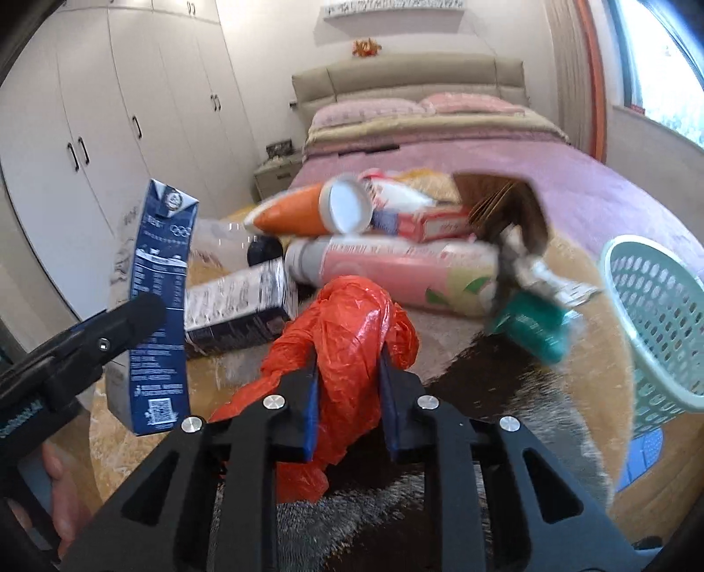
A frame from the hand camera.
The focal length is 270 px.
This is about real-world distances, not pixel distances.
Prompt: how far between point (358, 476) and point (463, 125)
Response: 1629 millimeters

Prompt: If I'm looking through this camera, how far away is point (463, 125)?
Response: 1241 millimeters

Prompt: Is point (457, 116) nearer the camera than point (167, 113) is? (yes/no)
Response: no

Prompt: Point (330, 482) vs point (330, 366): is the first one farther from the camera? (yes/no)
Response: yes

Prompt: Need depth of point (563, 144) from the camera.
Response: 1129 millimeters

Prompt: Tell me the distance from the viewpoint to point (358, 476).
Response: 123 millimeters

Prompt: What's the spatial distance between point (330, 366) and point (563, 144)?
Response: 1915 millimeters

